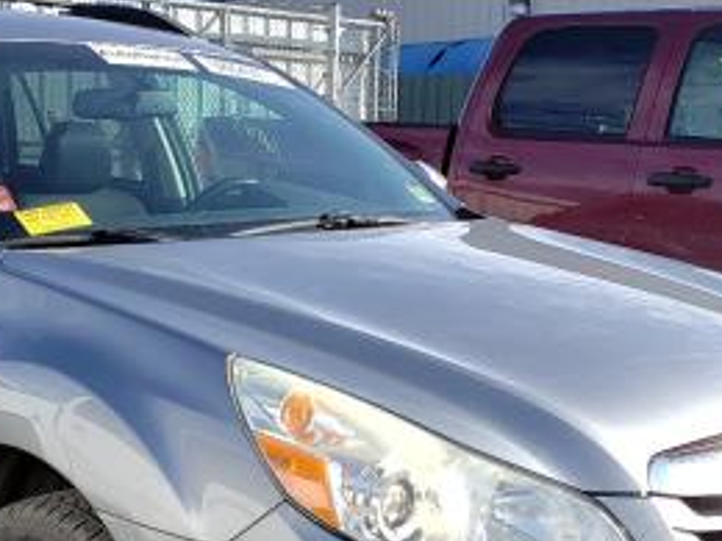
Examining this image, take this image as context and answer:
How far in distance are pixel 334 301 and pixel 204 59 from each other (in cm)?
162

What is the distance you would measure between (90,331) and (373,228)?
1.11m

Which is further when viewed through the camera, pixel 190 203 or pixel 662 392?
pixel 190 203

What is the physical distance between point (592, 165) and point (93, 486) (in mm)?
4607

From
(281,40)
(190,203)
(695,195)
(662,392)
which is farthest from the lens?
(281,40)

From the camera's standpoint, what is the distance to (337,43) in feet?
53.9

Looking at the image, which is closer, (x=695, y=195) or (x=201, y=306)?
(x=201, y=306)

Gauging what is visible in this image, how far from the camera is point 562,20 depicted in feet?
23.4

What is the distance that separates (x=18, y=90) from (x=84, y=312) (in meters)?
1.06

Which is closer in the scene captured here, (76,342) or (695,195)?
(76,342)

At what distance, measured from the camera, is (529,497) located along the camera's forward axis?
227cm

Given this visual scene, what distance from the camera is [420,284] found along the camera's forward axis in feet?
9.82

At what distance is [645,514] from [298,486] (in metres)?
0.57

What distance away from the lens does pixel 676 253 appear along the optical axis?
6.44m

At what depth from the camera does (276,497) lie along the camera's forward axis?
2251 millimetres

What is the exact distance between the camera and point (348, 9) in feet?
117

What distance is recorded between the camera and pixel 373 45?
1790 cm

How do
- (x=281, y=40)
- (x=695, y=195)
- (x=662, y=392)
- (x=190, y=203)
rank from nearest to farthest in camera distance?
(x=662, y=392) < (x=190, y=203) < (x=695, y=195) < (x=281, y=40)

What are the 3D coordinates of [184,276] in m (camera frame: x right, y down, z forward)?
(-0.35, 0.01, 2.84)

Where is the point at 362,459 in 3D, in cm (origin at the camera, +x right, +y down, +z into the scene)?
(0, 31, 228)

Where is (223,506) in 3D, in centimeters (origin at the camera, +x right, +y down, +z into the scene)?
(-22, 39, 228)

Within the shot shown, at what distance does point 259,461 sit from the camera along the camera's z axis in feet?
7.52

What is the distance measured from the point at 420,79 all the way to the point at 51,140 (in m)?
23.9
